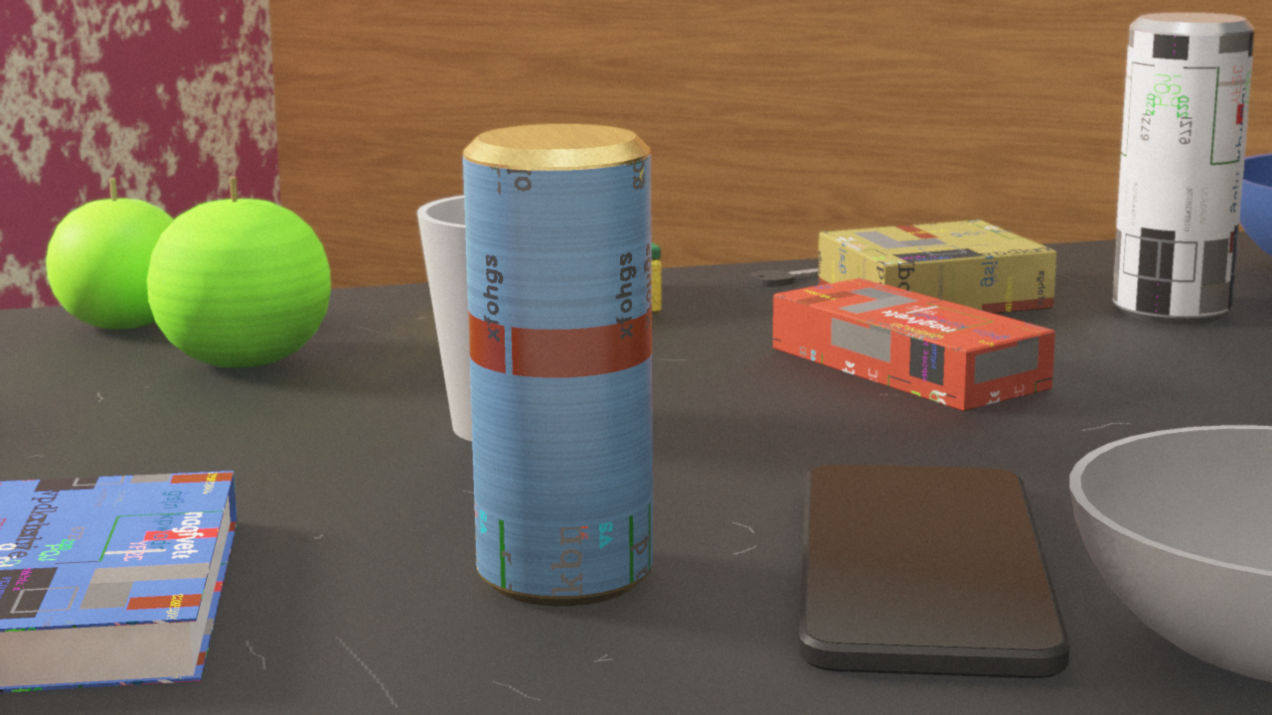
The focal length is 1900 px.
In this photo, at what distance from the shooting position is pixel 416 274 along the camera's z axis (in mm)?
4715

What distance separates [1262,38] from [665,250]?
4.592 feet

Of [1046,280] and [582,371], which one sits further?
[1046,280]

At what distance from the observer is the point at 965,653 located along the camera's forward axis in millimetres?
502

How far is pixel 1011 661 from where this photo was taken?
500 mm

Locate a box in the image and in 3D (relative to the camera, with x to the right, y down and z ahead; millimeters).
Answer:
(914, 343), at (109, -6, 743)

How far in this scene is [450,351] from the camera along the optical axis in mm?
690

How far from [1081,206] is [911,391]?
11.009 ft

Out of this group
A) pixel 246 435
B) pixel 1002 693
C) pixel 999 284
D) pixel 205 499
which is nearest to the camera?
pixel 1002 693

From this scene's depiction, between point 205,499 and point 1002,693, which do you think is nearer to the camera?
point 1002,693

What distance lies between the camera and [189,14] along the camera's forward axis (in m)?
4.413

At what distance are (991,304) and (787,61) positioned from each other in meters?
3.367

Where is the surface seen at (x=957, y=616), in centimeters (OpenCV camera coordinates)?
(8.9, 7.1, 52.2)

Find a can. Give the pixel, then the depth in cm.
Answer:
(1182, 166), 82.8 cm

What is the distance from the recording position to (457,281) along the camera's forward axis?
674 millimetres

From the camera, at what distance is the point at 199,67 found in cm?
446.8

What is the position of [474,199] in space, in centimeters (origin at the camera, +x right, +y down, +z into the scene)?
(-4.5, -4.4, 52.7)

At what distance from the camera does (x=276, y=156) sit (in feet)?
15.722

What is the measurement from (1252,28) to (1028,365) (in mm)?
203
